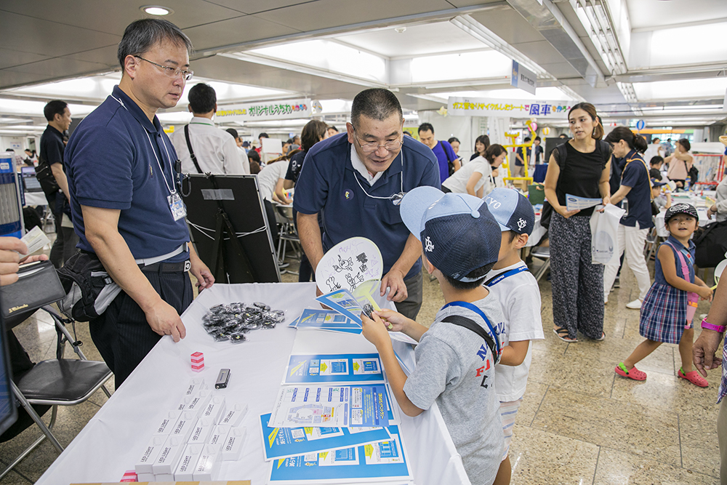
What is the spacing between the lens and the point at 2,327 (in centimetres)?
49

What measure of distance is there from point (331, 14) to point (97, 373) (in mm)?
3659

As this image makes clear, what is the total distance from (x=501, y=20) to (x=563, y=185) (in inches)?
82.5

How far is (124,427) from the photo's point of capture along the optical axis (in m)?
0.97

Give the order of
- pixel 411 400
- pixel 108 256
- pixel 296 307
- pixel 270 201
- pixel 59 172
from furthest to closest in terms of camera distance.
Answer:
pixel 270 201
pixel 59 172
pixel 296 307
pixel 108 256
pixel 411 400

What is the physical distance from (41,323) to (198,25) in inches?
123

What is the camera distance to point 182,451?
88 cm

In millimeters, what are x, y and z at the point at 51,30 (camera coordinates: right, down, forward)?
(-3093, -2100, 4258)

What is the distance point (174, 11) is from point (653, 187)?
6046 millimetres

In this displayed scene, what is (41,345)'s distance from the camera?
3.23m

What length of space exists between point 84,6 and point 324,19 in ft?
6.84

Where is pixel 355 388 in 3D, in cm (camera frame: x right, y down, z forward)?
(-2, 38, 112)

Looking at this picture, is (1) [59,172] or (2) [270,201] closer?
(1) [59,172]

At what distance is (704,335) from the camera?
1.46 metres

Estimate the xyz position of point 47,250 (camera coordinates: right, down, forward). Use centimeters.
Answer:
(-500, 13, 679)

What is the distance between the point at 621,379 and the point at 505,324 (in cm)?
188

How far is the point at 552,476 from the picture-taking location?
1876 mm

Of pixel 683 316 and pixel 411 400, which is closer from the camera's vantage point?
pixel 411 400

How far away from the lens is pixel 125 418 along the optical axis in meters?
0.98

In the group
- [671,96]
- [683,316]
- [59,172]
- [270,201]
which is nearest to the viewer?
[683,316]

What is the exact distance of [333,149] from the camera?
5.93ft

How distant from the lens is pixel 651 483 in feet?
6.05

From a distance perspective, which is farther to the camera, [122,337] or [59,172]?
[59,172]
